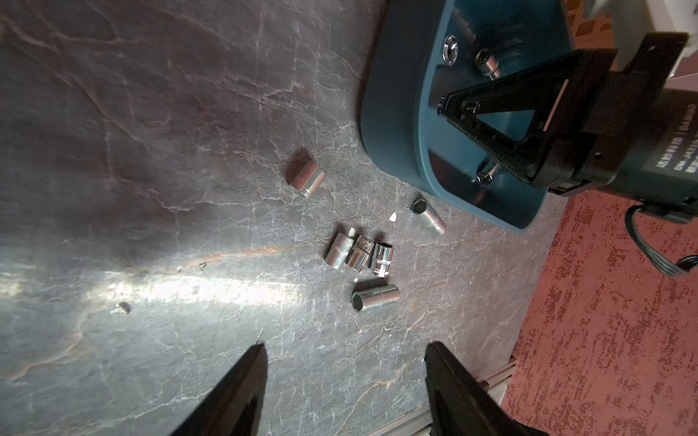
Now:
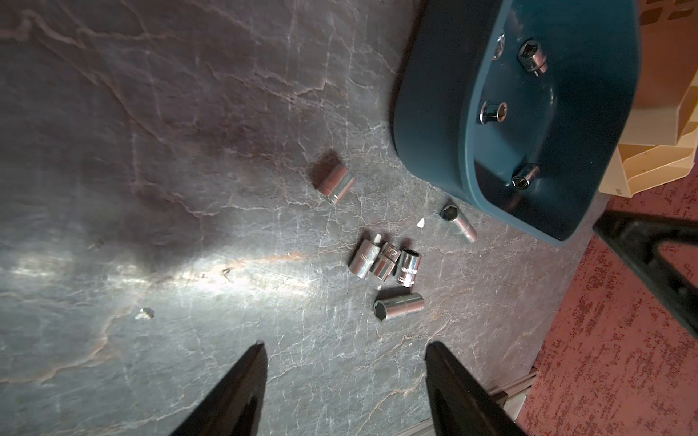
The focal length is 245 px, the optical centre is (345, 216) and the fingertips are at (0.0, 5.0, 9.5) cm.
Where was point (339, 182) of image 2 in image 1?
[310, 178]
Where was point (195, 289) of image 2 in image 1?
[171, 283]
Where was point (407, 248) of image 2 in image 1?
[381, 241]
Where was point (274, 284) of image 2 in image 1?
[251, 278]
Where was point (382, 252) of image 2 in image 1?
[357, 244]
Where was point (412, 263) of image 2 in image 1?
[385, 254]
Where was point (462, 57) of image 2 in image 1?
[413, 61]
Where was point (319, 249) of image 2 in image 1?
[294, 243]
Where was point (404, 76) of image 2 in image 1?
[368, 79]
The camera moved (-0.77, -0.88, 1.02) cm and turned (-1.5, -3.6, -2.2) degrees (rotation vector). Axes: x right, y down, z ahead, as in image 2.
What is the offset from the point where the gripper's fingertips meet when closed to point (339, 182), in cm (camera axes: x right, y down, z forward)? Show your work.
Match in image 1: (310, 178)
Lens distortion: small
Corrected for the turn = (310, 178) rotated by (1.5, 3.6, 2.2) degrees = (327, 171)
Shift in x = 327 − 339 = -12 px
Pixels from centre = 327 − 345 = -18 px
Depth = (focal length × move right − pixels from centre × move ahead) / shift = (245 × (-0.77) − (-18) × 1.02) / (-12) = (-188.65 − (-18.36)) / (-12) = -170.29 / (-12) = 14.2 cm
Right of the camera ≈ -0.3 cm
Down from the camera ≈ -1.8 cm
Offset = (right, down, depth) − fingertips = (-0.3, -1.8, 14.2) − (0.0, 5.0, 9.5) = (-0.3, -6.8, 4.7) cm
Between the fingers? no
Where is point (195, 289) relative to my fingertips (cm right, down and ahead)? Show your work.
Match in image 1: (171, 283)
Lens distortion: small
Corrected for the turn = (171, 283) rotated by (1.5, 3.6, 2.2) degrees = (192, 267)
Shift in y = 267 − 289 = -22 px
Pixels from centre = 267 − 216 = 51 px
Depth = (focal length × move down − pixels from centre × move ahead) / shift = (245 × (-0.88) − 51 × 1.02) / (-22) = (-215.6 − 52.02) / (-22) = -267.62 / (-22) = 12.2 cm
Right of the camera ≈ -7.5 cm
Down from the camera ≈ 3.4 cm
Offset = (right, down, depth) − fingertips = (-7.5, 3.4, 12.2) − (0.0, 5.0, 9.5) = (-7.5, -1.6, 2.7) cm
Between the fingers? no
